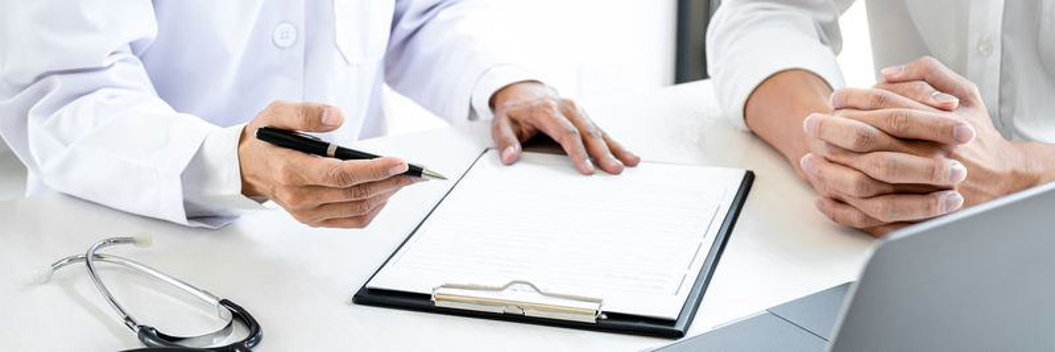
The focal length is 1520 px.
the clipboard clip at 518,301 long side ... 11.1 cm
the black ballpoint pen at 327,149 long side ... 14.0 cm
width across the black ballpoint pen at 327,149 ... 1.0 cm
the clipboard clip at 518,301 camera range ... 97.8 cm
